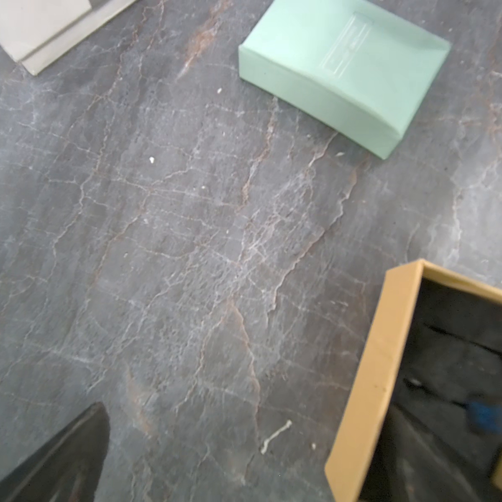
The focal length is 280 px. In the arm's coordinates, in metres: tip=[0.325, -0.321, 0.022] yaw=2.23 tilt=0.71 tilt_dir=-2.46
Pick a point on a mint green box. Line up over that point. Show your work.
Mint green box: at (341, 58)
Where the gripper would land: (247, 399)
Error right in the picture ≈ 0.042 m
Error up in the picture ≈ 0.132 m
Picture right, in the arm's axes = (cos(yaw), sin(yaw)) = (cos(2.23), sin(2.23)) = (-0.612, 0.790)
Picture up, in the arm's axes = (-sin(yaw), cos(yaw)) = (-0.790, -0.612)
Move = error right × picture right + error up × picture up = 0.042 × (-0.612, 0.790) + 0.132 × (-0.790, -0.612) = (-0.130, -0.048) m
Target = tip + move = (0.325, -0.321) + (-0.130, -0.048) = (0.195, -0.369) m
Distance to move = √((-0.130)² + (-0.048)²) = 0.139 m
Lined up already (within 0.02 m)? 0.139 ≥ 0.02, so no
